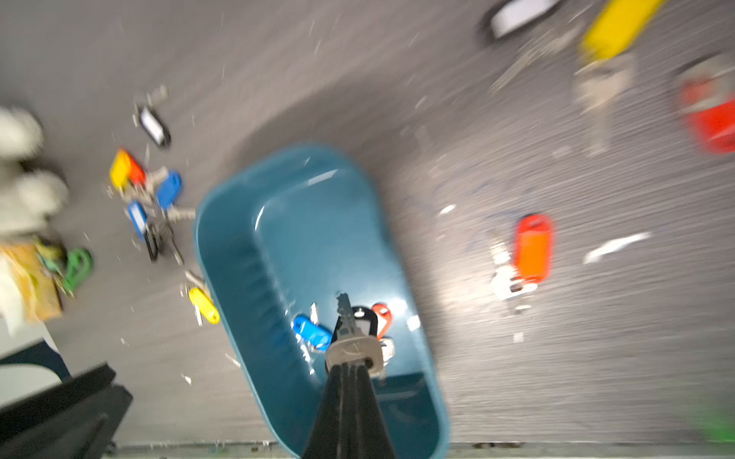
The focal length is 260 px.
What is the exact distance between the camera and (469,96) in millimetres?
188

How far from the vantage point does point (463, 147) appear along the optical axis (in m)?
0.196

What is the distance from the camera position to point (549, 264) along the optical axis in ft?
0.639

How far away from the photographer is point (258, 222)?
264 mm

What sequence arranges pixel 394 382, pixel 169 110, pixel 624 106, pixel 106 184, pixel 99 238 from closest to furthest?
pixel 624 106, pixel 394 382, pixel 169 110, pixel 106 184, pixel 99 238

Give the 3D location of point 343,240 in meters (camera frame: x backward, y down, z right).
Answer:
(-0.246, 0.008, -0.013)

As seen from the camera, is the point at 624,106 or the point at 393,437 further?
the point at 393,437

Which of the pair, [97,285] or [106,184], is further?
[97,285]

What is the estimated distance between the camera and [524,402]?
0.225 m

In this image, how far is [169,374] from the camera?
0.401 meters

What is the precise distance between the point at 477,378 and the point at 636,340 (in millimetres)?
117

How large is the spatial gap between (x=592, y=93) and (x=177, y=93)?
0.367 meters

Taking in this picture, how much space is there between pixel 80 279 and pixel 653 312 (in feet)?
2.307

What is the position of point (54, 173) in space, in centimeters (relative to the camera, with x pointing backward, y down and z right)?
(-38.8, -8.1, -45.7)

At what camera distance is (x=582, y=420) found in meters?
0.212

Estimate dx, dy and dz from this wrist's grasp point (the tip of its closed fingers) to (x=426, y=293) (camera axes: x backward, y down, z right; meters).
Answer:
(-0.136, 0.003, 0.061)

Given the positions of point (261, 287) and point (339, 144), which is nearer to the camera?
point (339, 144)

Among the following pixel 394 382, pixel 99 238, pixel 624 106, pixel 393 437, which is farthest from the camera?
pixel 99 238

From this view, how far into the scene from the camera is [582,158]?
17.4 cm

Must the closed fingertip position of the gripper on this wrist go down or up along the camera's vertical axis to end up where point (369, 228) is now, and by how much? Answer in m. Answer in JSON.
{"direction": "up", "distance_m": 0.052}

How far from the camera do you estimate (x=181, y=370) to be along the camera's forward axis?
0.389m

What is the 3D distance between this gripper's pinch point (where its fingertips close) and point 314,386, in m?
0.213

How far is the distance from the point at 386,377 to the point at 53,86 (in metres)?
0.551

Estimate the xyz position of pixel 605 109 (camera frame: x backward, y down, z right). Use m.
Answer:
(-0.165, -0.072, 0.159)

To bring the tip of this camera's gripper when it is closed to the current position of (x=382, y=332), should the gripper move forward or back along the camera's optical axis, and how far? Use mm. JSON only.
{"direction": "forward", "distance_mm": 159}

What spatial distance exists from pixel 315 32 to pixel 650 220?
0.904 feet

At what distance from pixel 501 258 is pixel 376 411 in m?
0.174
